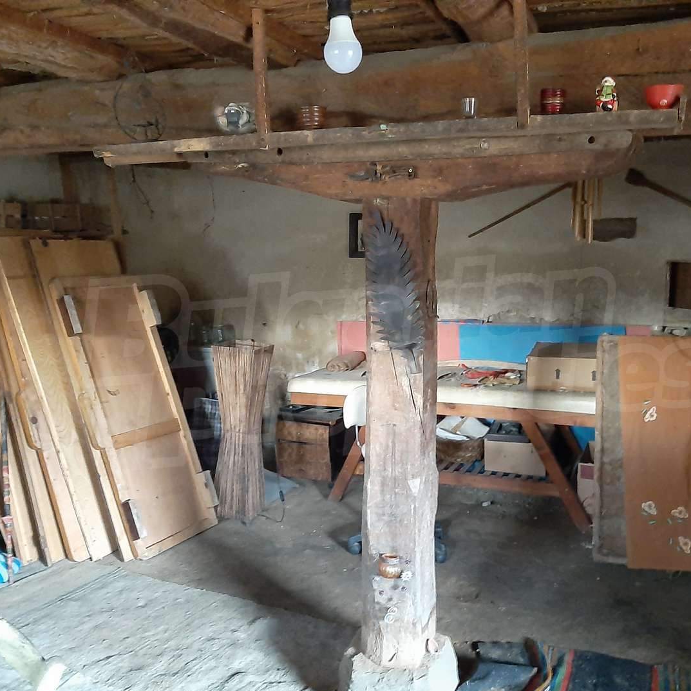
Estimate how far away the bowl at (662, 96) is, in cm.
196.6
